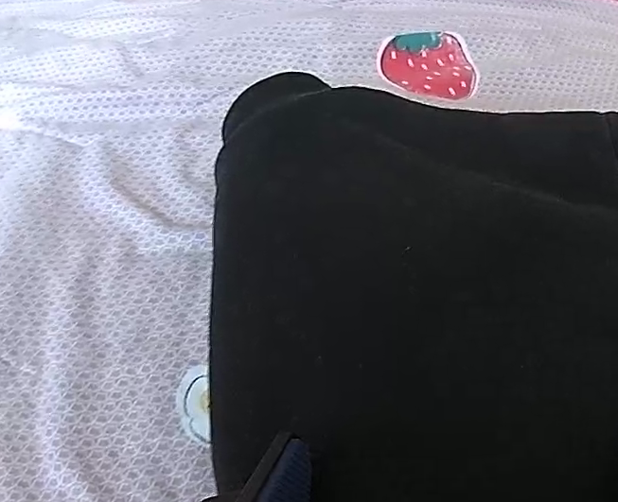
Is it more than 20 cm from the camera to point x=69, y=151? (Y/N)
Y

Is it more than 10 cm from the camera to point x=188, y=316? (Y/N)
Y

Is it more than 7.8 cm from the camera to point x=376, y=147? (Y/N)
Y

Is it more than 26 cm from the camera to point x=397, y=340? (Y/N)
N

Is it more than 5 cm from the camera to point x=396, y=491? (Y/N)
Y

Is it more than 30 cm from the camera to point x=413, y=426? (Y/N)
N

